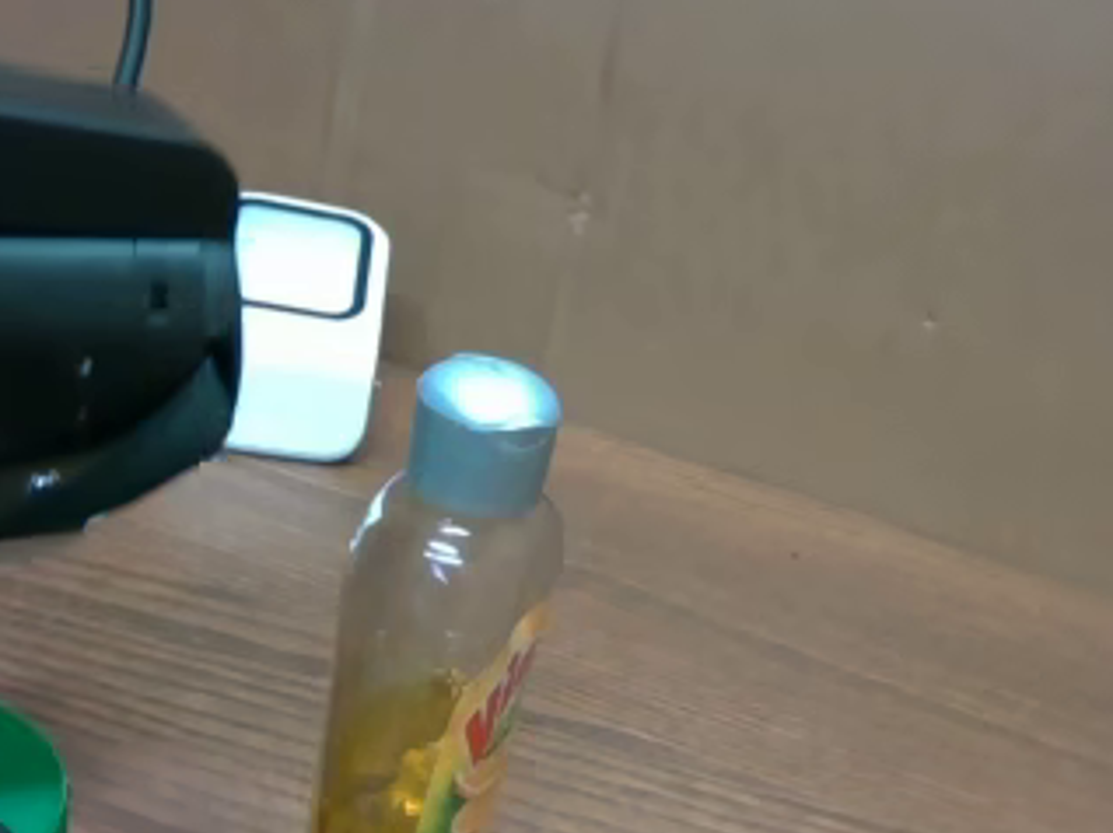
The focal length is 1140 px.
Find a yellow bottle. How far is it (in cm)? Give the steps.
Pixel: (456, 544)
Edge pixels: (336, 658), (513, 701)
Size in pixels = √((513 - 336)² + (701 - 658)²) = 182 px
Real size ≈ 4.1 cm
Distance = focal length × real size / size in pixels = 1140 × 4.1 / 182 = 25.7 cm
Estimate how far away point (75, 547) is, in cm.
42.6
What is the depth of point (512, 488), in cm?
23.9
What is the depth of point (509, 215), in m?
0.620
